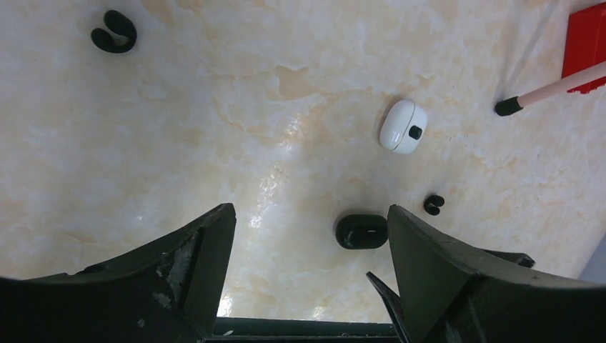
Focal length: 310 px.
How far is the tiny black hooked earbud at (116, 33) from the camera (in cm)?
20.7
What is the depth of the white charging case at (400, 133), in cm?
30.4
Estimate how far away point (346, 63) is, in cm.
28.2
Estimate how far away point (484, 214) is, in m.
0.448
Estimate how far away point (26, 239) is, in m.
0.224
